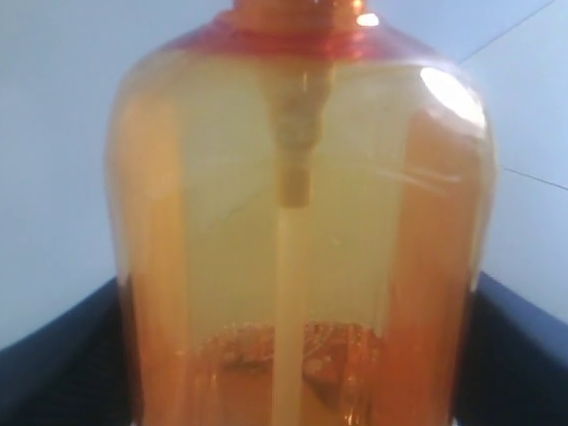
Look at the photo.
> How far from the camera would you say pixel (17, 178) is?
0.435 m or so.
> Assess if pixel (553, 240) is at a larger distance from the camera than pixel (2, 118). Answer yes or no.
yes
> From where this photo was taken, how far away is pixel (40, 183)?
0.453 m or so.
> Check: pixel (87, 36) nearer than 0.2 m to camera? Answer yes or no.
no
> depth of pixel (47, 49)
It's roughly 0.405 m from the lens.
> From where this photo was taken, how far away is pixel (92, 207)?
0.502 m from the camera.
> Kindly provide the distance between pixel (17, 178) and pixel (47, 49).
I get 0.114 m.
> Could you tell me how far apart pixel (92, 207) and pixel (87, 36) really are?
0.168 m
